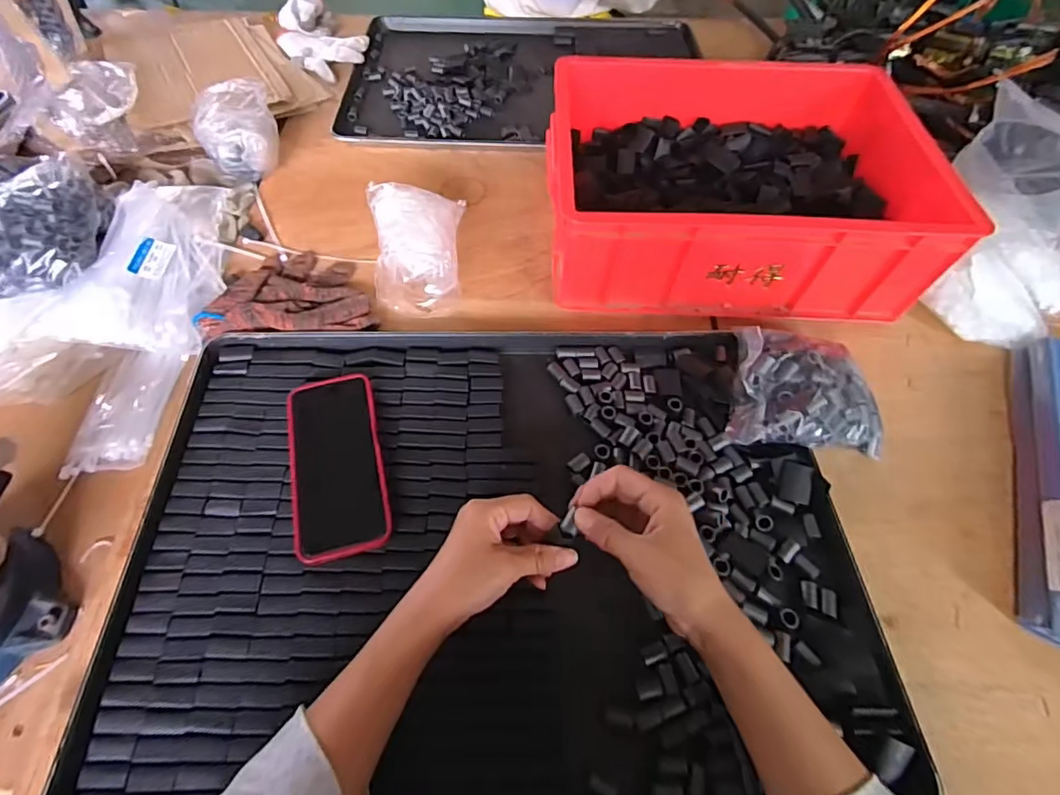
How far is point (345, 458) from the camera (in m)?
0.48
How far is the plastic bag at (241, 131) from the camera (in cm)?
74.9
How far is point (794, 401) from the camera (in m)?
0.50
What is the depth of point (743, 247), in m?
0.59
